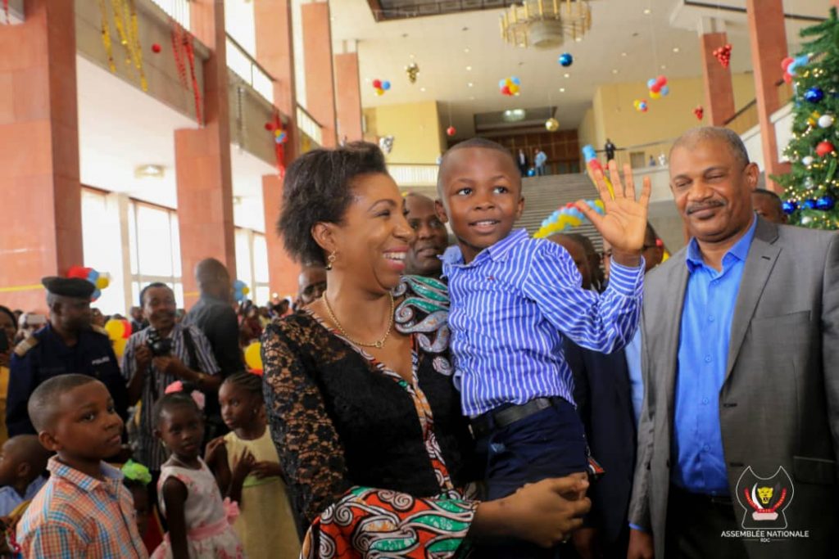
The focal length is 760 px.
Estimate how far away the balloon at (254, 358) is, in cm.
522.7
